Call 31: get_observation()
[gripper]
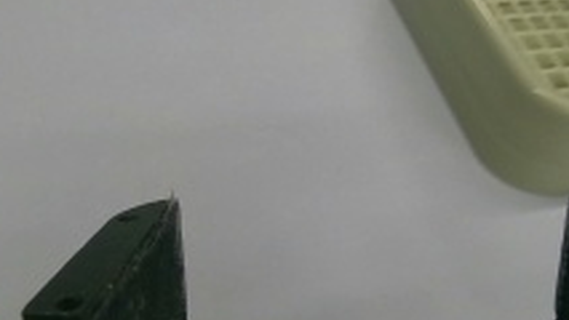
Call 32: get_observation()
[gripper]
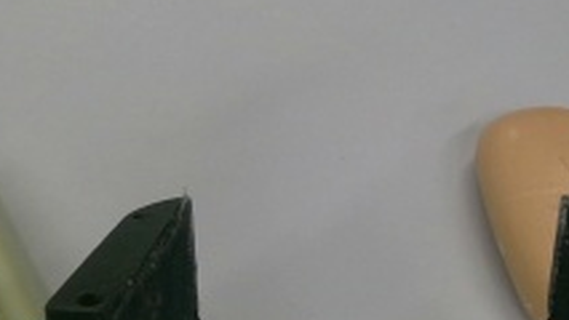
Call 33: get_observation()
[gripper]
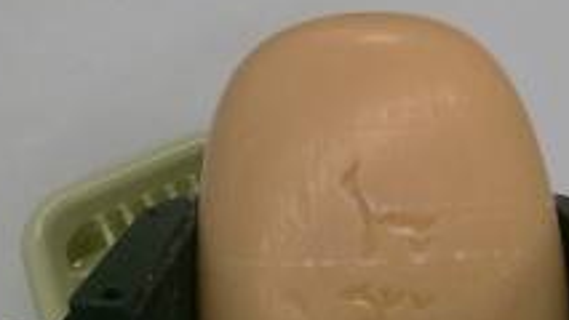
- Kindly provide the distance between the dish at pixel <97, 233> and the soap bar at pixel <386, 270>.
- Best guess: 6.0 in.
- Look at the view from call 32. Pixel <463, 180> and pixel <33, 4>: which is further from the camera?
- Pixel <33, 4>, I'd say.
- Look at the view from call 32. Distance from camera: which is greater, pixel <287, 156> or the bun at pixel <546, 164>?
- That's pixel <287, 156>.
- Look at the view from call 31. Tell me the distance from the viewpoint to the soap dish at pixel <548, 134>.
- 6.3 in, roughly.
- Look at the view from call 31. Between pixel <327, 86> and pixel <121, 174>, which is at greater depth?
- Pixel <327, 86> is the farther one.
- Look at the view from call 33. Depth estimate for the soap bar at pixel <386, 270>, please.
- Somewhere near 2.8 in.
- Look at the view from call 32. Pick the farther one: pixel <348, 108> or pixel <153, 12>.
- Pixel <153, 12>, by depth.
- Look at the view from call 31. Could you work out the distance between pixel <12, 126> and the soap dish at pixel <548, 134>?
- Close to 6.1 in.
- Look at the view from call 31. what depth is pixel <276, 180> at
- Maybe 6.7 in.
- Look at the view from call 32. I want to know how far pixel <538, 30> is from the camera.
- Roughly 10.4 in from the viewpoint.
